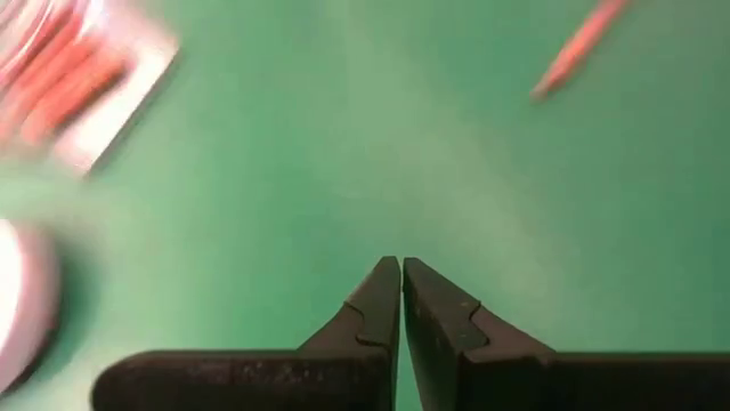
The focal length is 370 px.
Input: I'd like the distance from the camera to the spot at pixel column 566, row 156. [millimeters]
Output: About 194 mm.
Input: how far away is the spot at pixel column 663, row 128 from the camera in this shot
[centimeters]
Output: About 18.5 cm.
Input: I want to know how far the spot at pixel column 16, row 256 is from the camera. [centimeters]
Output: About 24.6 cm.
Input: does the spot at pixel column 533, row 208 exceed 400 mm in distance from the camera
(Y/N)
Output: N.
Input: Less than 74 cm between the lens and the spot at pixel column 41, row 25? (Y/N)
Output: Y.
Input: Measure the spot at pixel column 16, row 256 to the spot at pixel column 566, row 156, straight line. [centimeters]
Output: About 35.0 cm.
